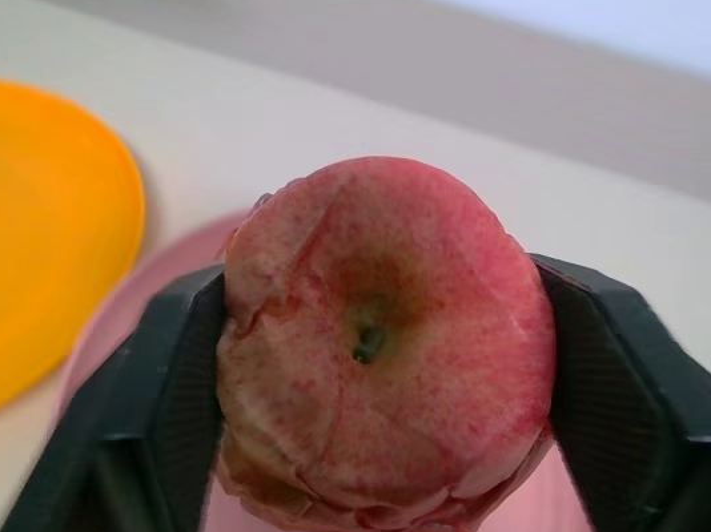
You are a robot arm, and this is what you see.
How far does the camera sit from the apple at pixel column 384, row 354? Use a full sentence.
From the lens, the apple at pixel column 384, row 354 is about 8 cm away.
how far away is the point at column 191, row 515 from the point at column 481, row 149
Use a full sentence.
The 3D distance between the point at column 481, row 149 and the point at column 191, row 515 comes to 32 cm.
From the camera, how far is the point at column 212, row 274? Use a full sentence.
Seen from the camera, the point at column 212, row 274 lies at a depth of 8 cm.
